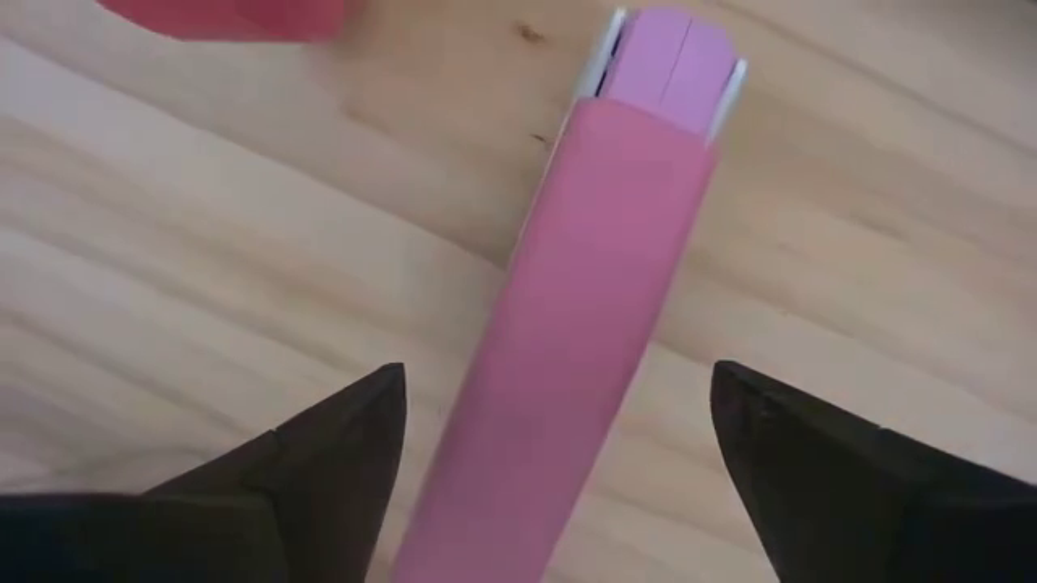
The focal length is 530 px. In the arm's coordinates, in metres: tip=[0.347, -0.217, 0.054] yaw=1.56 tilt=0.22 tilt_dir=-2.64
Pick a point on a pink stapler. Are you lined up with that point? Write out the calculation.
Pink stapler: pixel (600, 251)
Going straight down, the gripper lands at: (564, 384)
Gap right in the image ≈ 0.006 m
Gap up in the image ≈ 0.027 m
Image right, in the arm's axes = (cos(yaw), sin(yaw)) = (cos(1.56), sin(1.56)) = (0.011, 1.000)
Image up, in the arm's axes = (-sin(yaw), cos(yaw)) = (-1.000, 0.011)
Move = gap right × image right + gap up × image up = 0.006 × (0.011, 1.000) + 0.027 × (-1.000, 0.011) = (-0.027, 0.006) m
Goal = tip + move = (0.347, -0.217) + (-0.027, 0.006) = (0.320, -0.211) m
Length of the move = √((-0.027)² + 0.006²) = 0.028 m
Lined up (within 0.02 m)? 0.028 ≥ 0.02, so no
